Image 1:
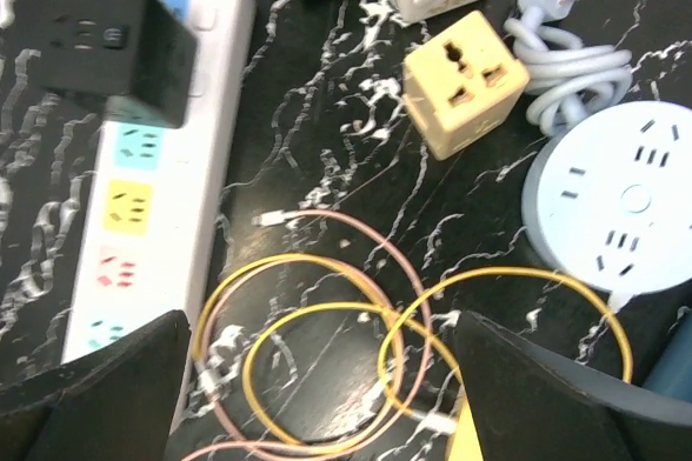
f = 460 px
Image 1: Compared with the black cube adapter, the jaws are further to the right in the image.
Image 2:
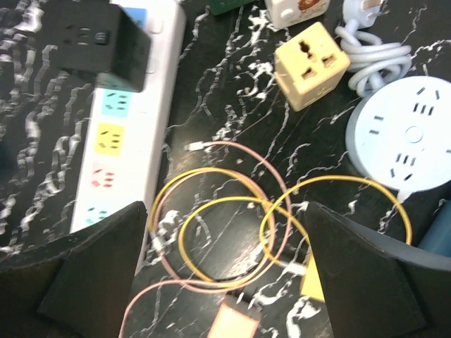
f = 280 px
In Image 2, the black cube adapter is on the left.
